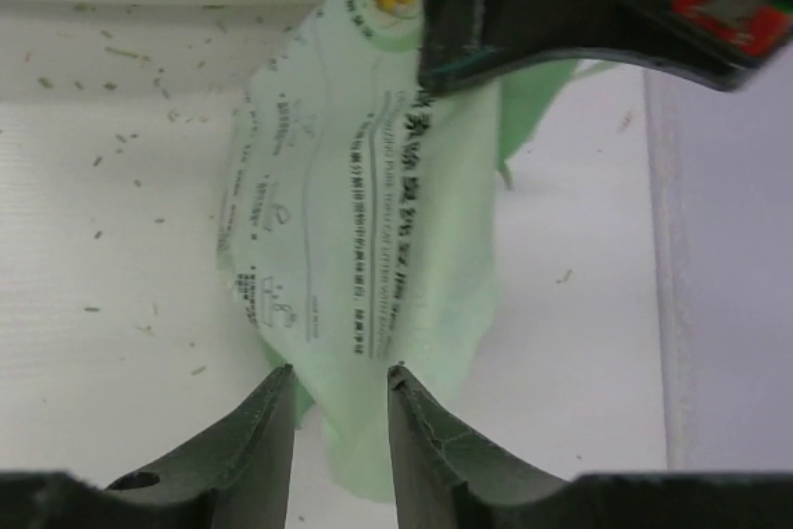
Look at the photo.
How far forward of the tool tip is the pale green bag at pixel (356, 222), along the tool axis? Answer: 0.095 m.
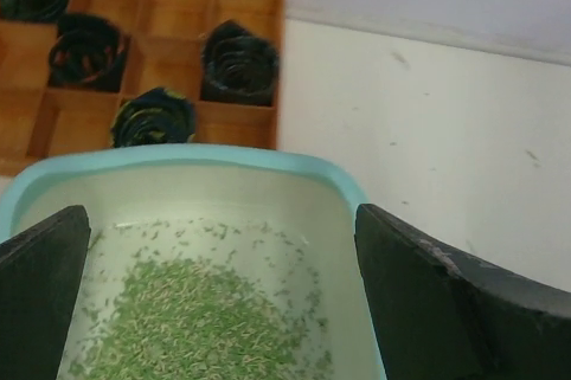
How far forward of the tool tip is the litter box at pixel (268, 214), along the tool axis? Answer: 0.182 m.
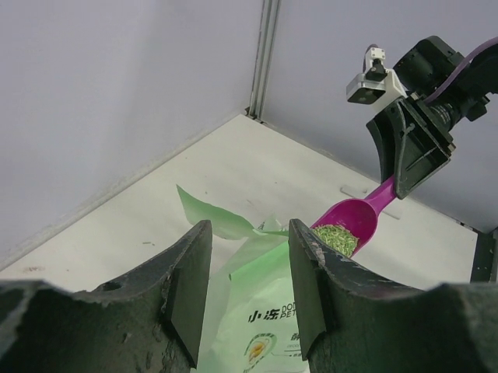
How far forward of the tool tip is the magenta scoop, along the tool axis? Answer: 0.127 m.
